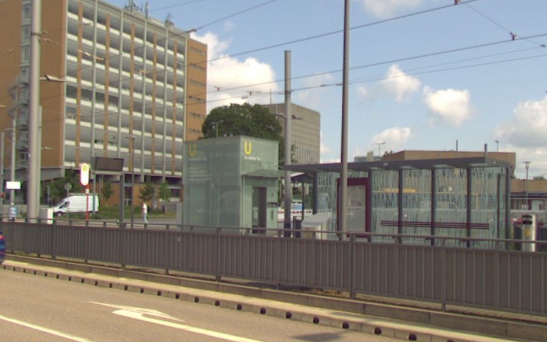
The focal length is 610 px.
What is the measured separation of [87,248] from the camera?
13.4m

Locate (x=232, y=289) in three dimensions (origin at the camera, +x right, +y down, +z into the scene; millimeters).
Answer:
(-686, 1940, 10142)

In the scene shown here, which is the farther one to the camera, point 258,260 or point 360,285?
point 258,260

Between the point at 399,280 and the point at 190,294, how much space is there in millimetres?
3760

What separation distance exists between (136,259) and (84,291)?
3.94 ft

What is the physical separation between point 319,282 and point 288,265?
0.65 meters

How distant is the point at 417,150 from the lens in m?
65.7

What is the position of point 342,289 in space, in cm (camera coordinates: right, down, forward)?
(101, 170, 888)

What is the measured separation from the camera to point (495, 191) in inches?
722

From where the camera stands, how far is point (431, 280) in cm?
795

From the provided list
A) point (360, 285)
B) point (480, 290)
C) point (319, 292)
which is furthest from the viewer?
point (319, 292)

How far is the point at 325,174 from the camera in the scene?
73.2 feet

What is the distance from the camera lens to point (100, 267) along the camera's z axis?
13.0m

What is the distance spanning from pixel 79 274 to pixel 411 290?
7909mm

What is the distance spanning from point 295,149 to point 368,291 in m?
18.0

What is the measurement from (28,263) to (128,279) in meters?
1.97

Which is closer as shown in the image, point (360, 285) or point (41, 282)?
point (360, 285)

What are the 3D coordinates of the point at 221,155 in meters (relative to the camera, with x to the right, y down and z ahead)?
(-2.26, -0.63, 26.33)

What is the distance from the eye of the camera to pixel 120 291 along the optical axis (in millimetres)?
11527

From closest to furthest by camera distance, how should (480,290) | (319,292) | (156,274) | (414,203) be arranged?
(480,290) → (319,292) → (156,274) → (414,203)

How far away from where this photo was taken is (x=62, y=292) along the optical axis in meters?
11.1

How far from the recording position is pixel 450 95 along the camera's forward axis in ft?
26.5
